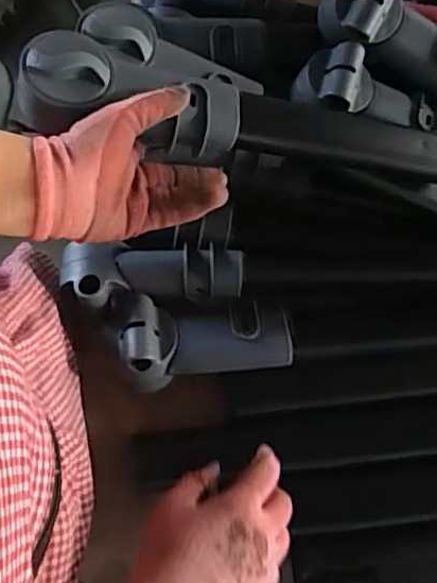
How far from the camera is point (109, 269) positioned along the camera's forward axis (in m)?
0.535

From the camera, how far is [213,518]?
1.417ft

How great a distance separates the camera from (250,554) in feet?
1.419

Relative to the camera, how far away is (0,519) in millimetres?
229

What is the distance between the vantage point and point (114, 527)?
0.538m

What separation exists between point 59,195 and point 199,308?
0.727ft

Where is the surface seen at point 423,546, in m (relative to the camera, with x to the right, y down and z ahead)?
(0.165, 0.200, 0.542)

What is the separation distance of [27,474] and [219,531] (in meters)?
0.193

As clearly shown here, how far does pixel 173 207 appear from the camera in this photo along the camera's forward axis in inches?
17.75

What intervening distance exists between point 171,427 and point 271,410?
0.089m

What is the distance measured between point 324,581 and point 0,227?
15.03 inches

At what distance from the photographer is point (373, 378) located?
57.2cm

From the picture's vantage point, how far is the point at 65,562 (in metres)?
0.414

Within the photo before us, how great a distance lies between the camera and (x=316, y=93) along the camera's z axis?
0.530 meters

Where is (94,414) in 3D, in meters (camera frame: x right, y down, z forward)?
(-0.110, 0.103, 0.559)

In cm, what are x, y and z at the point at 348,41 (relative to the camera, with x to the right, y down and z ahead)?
(11.8, -22.9, 53.6)

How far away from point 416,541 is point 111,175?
0.389m
